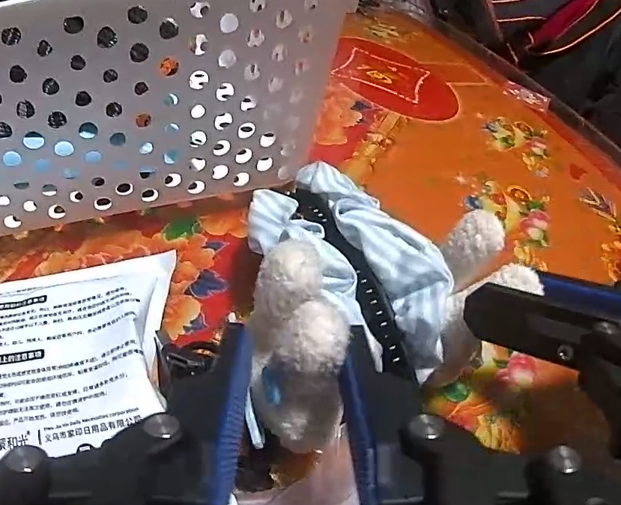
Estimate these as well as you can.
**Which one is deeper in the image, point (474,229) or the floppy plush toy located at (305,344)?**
Point (474,229)

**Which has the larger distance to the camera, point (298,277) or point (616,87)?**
Point (616,87)

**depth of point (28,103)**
5.6 in

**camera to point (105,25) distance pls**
5.1 in

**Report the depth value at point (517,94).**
16.5 in

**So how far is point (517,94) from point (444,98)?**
4.3 in

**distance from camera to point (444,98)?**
14.8 in

